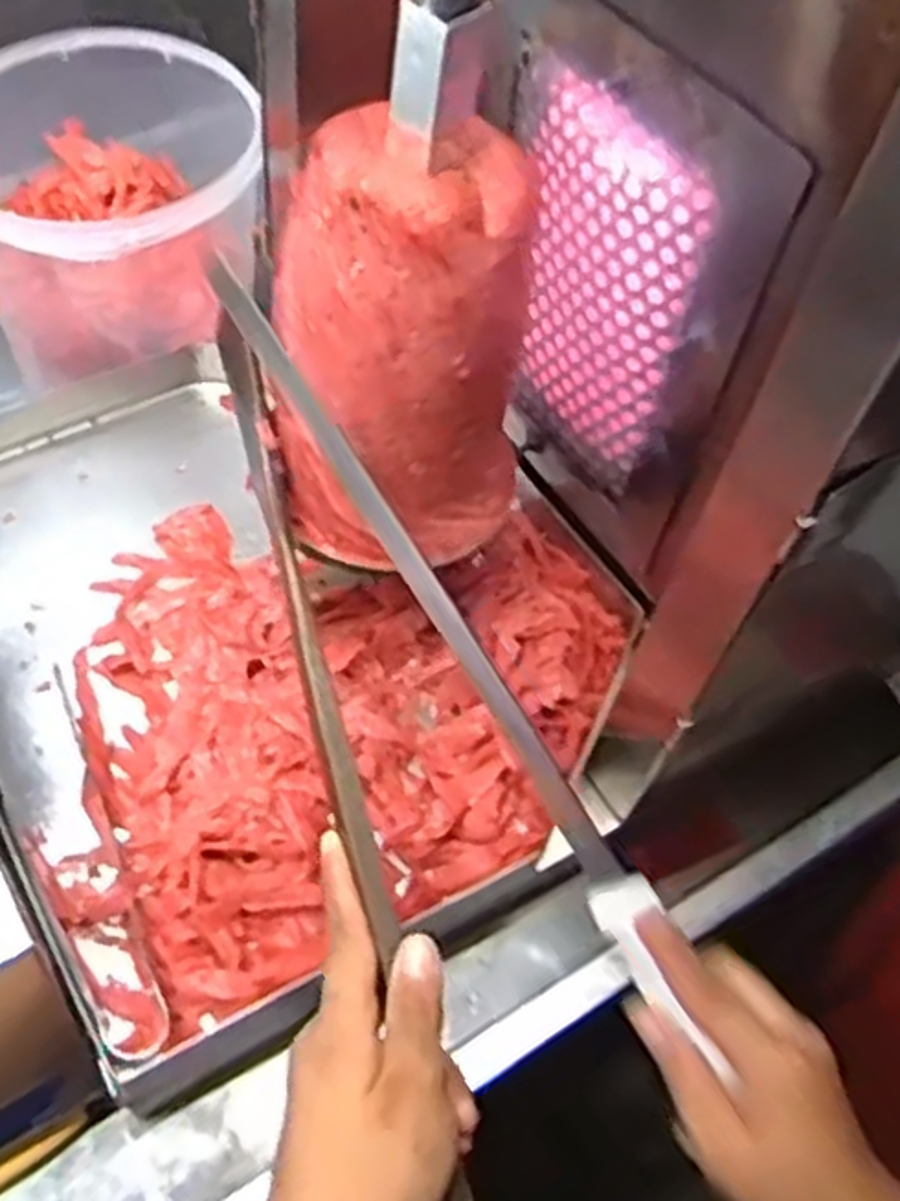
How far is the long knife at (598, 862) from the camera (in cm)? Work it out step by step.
Edge pixels: (226, 264), (725, 1084)
Actual span across the view ≈ 44.3 cm
Apparent span = sqrt((725 - 226)^2 + (1084 - 264)^2) = 960 px
Focal length ≈ 1110 px
Distance = focal length * actual span / apparent span = 1110 * 44.3 / 960 = 51.2 cm
